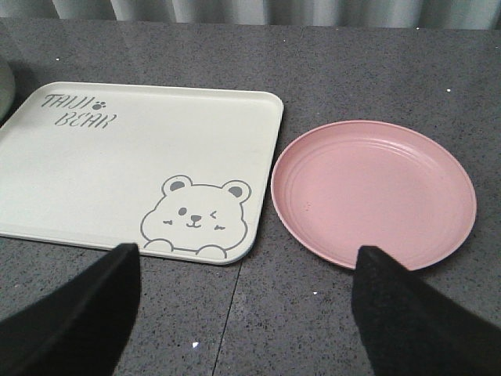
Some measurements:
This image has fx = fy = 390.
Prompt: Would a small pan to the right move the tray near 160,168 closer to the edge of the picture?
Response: Yes

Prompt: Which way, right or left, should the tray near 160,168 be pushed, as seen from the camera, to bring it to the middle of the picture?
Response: Right

